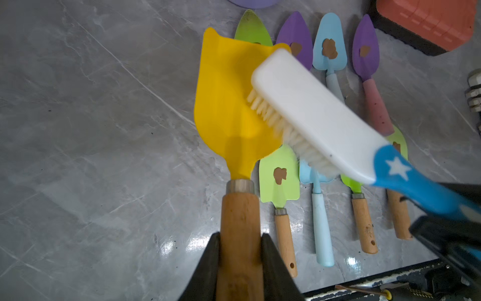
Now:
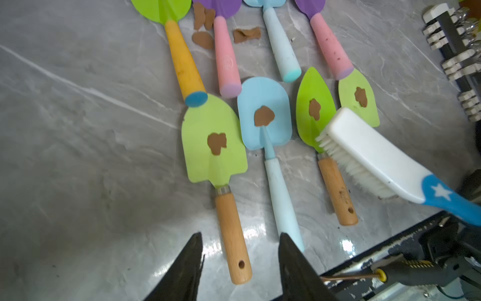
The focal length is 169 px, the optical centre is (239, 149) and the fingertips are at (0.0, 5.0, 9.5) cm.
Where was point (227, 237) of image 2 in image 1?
[283, 244]
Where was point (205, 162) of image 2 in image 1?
[270, 189]
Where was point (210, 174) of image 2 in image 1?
[273, 198]
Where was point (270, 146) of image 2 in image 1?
[318, 183]
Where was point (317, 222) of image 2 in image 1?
[343, 244]
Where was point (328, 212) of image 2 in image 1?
[353, 239]
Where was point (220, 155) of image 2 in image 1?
[281, 184]
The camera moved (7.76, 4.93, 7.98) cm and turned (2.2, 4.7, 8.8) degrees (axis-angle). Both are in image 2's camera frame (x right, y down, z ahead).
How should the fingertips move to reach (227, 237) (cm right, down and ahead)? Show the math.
Match in image 1: (283, 244)
Lens distortion: small
With the camera's turn undone = (283, 244) rotated by (-2.2, -4.7, -8.8) degrees = (284, 244)
Shift in x = 284 − 227 = 57 px
Pixels from centre = 284 − 239 = 45 px
Depth = (focal length × move right − pixels from centre × move ahead) / shift = (169 × 7.76 − 45 × 7.98) / 57 = (1311.44 − 359.1) / 57 = 952.34 / 57 = 16.7 cm
Right of the camera ≈ -1.2 cm
Down from the camera ≈ 8.2 cm
Offset = (right, down, depth) − fingertips = (-1.2, 8.2, 16.7) − (0.0, 5.0, 9.5) = (-1.2, 3.2, 7.2) cm
Between the fingers? no
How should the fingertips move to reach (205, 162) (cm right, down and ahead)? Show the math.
Match in image 1: (270, 189)
Lens distortion: small
With the camera's turn undone = (270, 189) rotated by (-2.2, -4.7, -8.8) degrees = (262, 191)
Shift in x = 262 − 205 = 57 px
Pixels from centre = 262 − 239 = 23 px
Depth = (focal length × move right − pixels from centre × move ahead) / shift = (169 × 7.76 − 23 × 7.98) / 57 = (1311.44 − 183.54) / 57 = 1127.9 / 57 = 19.8 cm
Right of the camera = (x − centre x) × depth / focal length = (205 − 239) × 19.8 / 169 = -4.0 cm
Down from the camera = (y − centre y) × depth / focal length = (162 − 149) × 19.8 / 169 = 1.5 cm
Offset = (right, down, depth) − fingertips = (-4.0, 1.5, 19.8) − (0.0, 5.0, 9.5) = (-4.0, -3.5, 10.3) cm
Between the fingers? no
